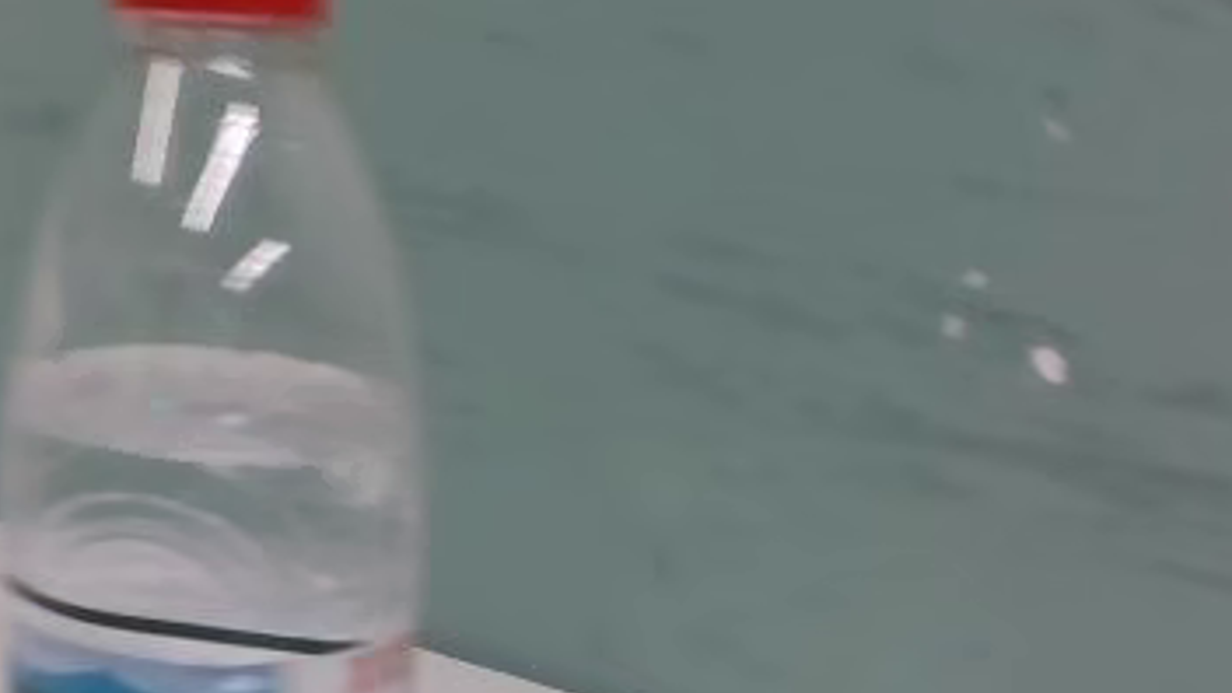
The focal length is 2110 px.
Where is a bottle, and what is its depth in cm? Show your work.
Location: (211, 505)
Opposite edges: (8, 575), (418, 575)
Size in pixels = 418 − 8 = 410 px
True size ≈ 6.0 cm
Depth = focal length × true size / size in pixels = 2110 × 6.0 / 410 = 30.9 cm
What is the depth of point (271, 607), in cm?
29.8
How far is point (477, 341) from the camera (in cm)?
63.3
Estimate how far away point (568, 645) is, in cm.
63.7
